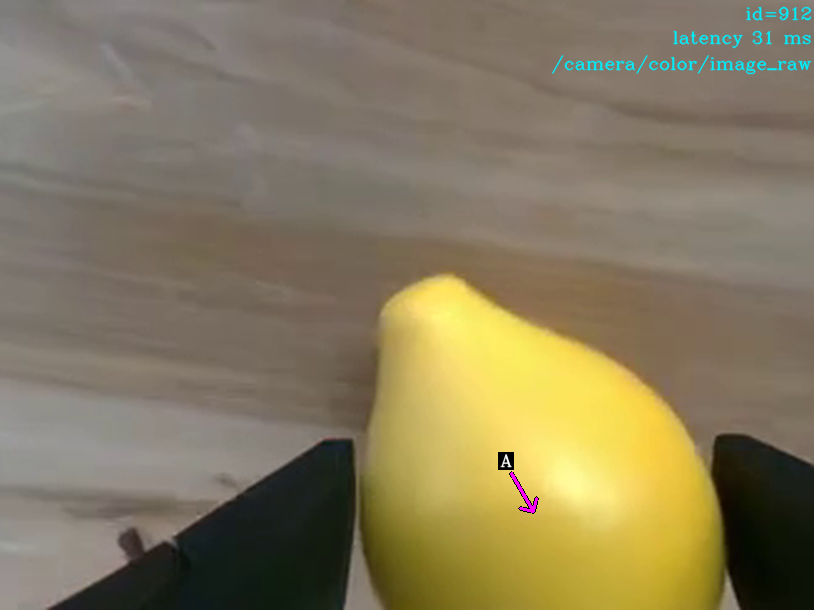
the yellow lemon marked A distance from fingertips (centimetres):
2.5
